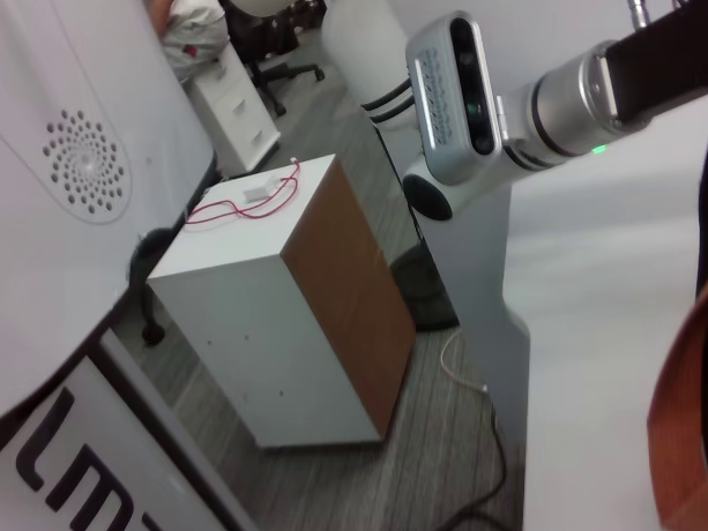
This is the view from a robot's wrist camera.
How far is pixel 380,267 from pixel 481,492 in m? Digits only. 0.53
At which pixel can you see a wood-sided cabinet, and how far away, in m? 304,304, 1.20m
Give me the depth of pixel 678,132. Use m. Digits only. 0.67
